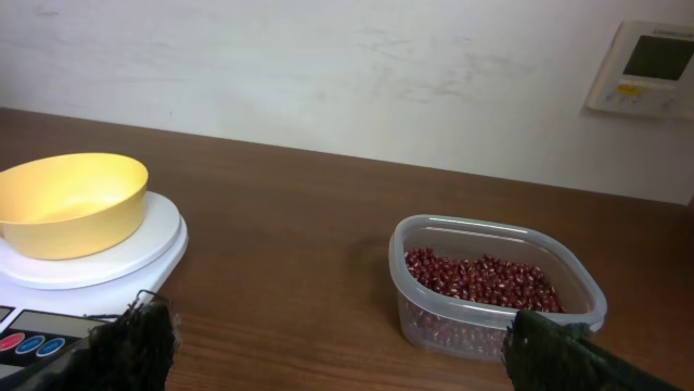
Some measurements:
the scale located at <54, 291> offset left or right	Left: 0.226 m.
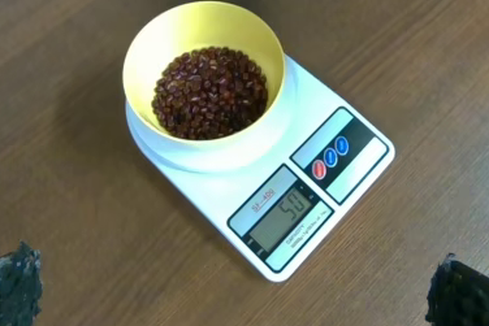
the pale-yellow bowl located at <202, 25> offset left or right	Left: 0.032 m.
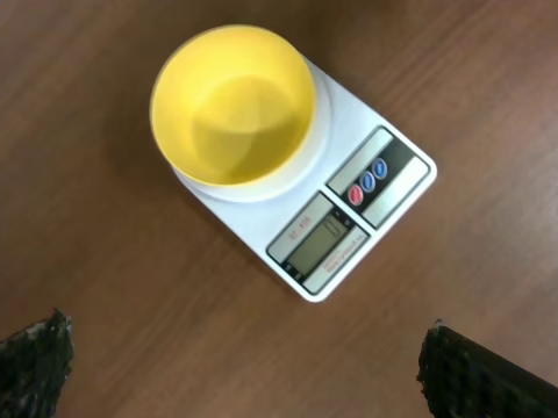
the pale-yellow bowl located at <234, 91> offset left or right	Left: 0.014 m.
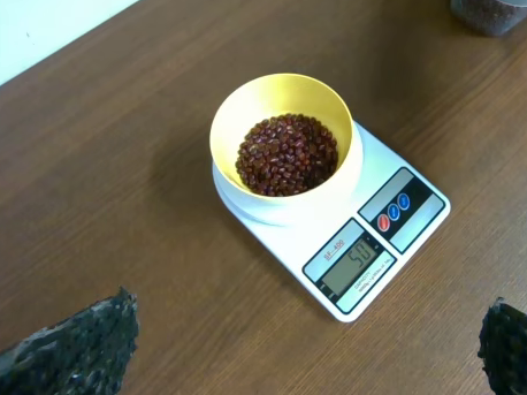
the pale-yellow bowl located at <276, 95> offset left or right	Left: 0.035 m.
